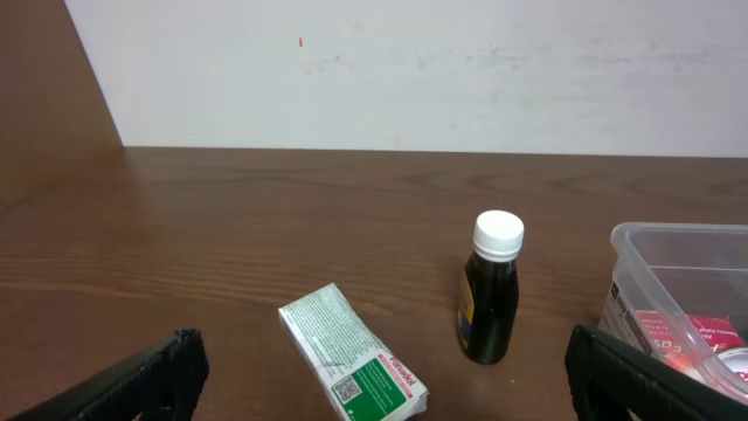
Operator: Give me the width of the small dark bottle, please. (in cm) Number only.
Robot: 3.8
